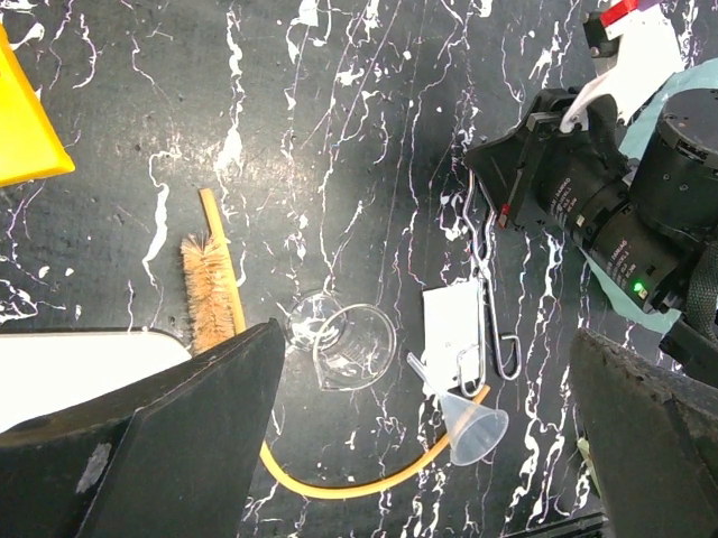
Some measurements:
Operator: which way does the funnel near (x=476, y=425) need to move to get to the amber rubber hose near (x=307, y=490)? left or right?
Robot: Left.
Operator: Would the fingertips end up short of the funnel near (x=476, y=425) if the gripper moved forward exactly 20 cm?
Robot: No.
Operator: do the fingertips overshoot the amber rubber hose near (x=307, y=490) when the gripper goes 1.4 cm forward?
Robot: No.
